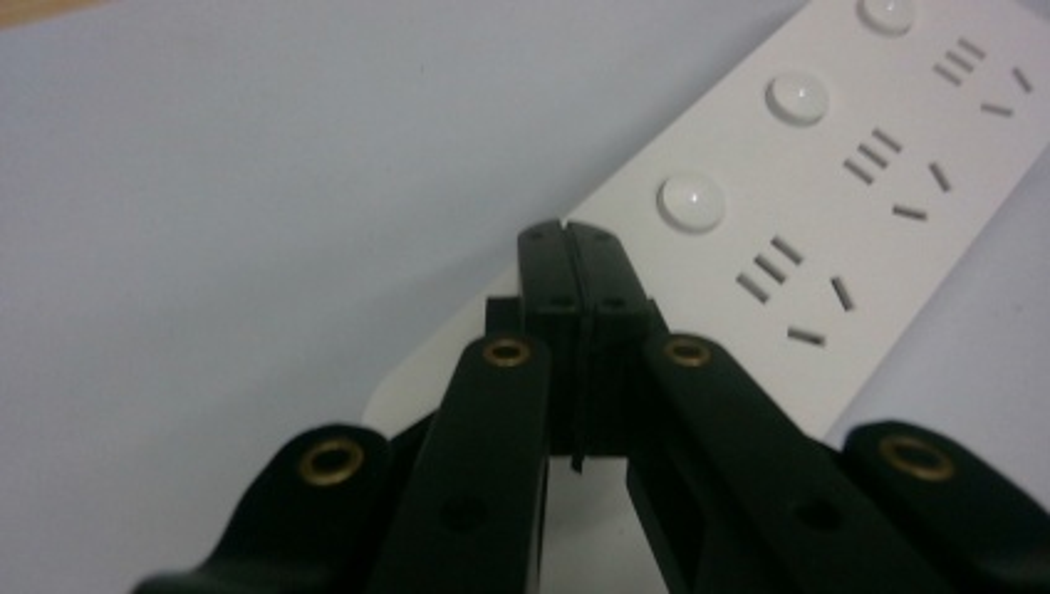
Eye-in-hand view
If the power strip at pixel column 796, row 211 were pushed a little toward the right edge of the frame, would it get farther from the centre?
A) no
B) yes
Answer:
B
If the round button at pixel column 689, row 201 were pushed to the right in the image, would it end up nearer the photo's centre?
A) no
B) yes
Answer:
A
